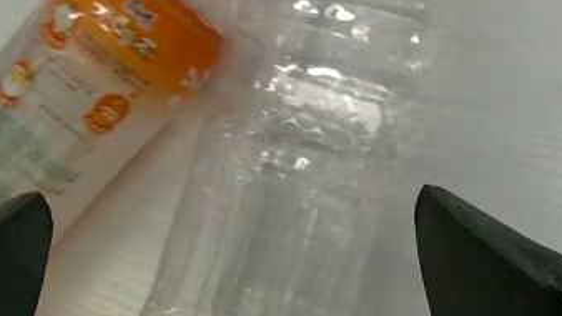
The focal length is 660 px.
Tell me the distance from the viewpoint to the orange bottle at column 44, row 127. Use millimeters. Answer: 218 millimeters
I need to line up with the orange bottle at column 44, row 127. How far sideways (millimeters)? Answer: left by 64 millimeters
